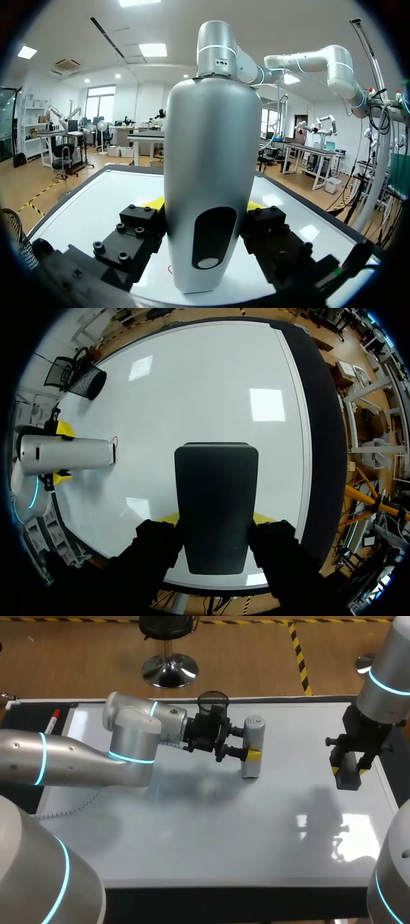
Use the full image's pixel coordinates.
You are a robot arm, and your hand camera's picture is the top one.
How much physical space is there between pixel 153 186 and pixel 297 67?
722 mm

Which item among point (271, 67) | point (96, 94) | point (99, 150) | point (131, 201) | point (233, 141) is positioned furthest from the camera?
point (96, 94)

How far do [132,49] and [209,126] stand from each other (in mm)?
3466

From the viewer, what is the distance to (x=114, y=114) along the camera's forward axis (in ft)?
14.282

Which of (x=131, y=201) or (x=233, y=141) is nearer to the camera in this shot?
(x=233, y=141)

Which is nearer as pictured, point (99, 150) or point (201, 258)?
point (201, 258)

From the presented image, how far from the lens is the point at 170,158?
72 millimetres

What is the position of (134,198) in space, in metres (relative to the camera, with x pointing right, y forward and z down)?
(-0.162, 0.266, 0.111)

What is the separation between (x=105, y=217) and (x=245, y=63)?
1.636 feet

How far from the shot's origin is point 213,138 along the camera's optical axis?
6.3 cm

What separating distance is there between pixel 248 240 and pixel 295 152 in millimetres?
6151

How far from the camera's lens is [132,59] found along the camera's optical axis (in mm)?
2587

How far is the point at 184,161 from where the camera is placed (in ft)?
0.220

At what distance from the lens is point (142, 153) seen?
137.53 inches

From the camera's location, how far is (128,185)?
0.323 metres

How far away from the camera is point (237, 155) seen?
0.218 ft

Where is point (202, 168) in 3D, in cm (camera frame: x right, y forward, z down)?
(-0.1, 6.5, 0.9)

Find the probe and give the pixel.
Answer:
(208, 187)
